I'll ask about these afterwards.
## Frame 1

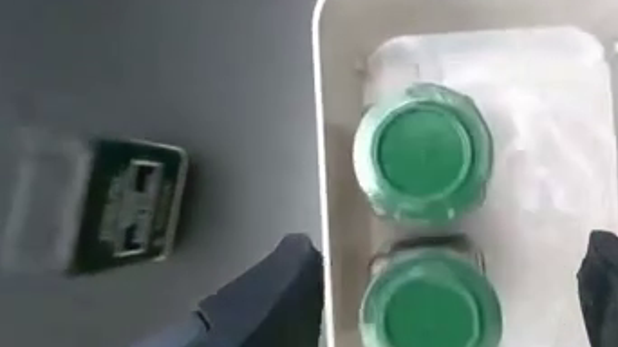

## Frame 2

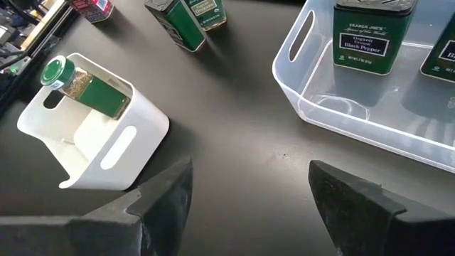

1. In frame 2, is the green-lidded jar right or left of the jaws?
left
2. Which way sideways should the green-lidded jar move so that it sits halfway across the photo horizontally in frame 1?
left
